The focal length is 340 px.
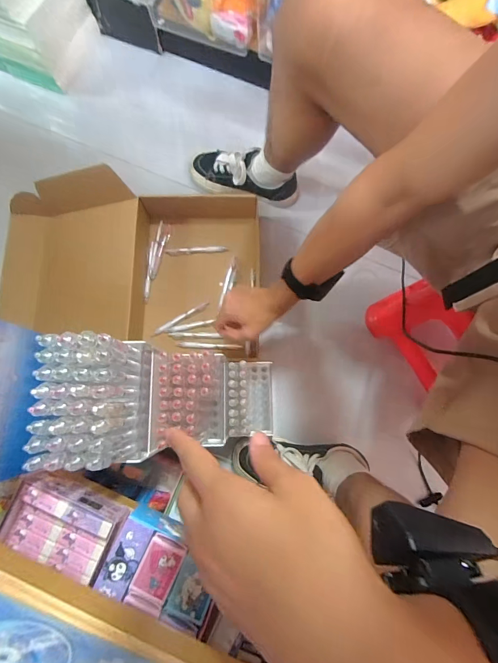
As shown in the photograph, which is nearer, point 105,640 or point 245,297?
point 105,640

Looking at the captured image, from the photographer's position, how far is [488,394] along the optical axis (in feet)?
1.23

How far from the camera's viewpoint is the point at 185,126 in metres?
0.83

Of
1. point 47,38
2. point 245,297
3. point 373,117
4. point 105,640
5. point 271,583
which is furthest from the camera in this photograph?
point 47,38

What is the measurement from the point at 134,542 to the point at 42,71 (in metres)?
1.01

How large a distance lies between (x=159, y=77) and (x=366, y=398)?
3.148 feet

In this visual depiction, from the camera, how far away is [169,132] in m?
0.83

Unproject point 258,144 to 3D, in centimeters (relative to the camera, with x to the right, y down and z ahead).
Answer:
(2.4, -45.9, 83.3)

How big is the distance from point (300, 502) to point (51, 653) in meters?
0.16

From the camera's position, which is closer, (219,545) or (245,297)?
(219,545)

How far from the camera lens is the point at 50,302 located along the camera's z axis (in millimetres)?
803

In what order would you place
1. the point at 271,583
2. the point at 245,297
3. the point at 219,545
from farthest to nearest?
the point at 245,297
the point at 219,545
the point at 271,583

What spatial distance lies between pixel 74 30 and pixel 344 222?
2.876ft

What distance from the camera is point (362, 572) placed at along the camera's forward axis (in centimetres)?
14.4

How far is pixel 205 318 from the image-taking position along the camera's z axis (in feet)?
2.42

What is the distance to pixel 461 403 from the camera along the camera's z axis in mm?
398

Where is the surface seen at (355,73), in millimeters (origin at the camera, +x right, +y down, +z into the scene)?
(102, -247, 324)

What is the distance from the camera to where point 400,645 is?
4.97 inches

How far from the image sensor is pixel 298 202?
2.644 feet

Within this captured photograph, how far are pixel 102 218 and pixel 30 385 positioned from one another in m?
0.55

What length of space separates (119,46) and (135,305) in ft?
2.17

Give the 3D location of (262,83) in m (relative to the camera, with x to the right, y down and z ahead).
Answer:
(0.033, -0.618, 0.845)
